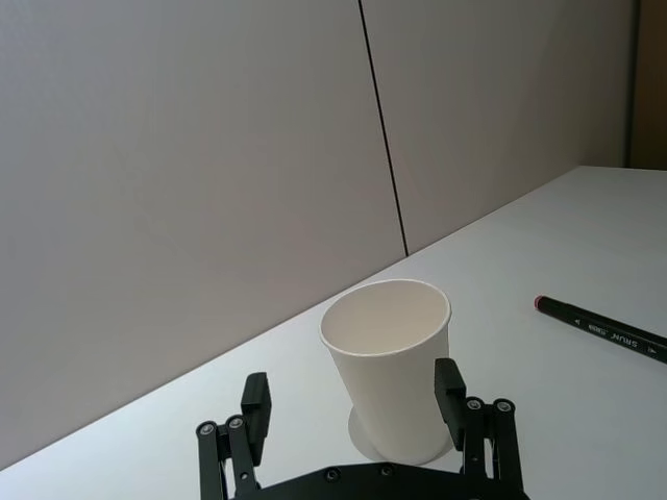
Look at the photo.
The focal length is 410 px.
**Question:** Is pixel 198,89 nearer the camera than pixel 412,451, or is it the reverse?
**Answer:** pixel 412,451

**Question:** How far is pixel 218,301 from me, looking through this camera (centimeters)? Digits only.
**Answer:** 45.7

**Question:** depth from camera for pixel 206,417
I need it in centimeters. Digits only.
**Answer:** 38.2

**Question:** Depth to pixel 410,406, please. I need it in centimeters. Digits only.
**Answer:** 25.4

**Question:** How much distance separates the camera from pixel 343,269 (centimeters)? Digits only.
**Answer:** 53.8

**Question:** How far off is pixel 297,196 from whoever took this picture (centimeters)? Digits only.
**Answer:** 48.0

